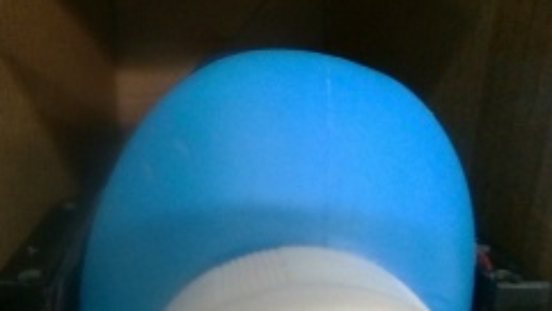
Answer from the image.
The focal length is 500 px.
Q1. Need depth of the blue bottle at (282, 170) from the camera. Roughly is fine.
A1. 6 cm

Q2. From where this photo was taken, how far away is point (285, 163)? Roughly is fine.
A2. 6 cm

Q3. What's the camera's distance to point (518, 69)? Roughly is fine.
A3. 9 cm

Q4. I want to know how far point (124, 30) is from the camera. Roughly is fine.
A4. 21 cm

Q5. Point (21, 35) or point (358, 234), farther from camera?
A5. point (21, 35)

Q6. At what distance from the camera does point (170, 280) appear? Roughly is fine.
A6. 6 cm

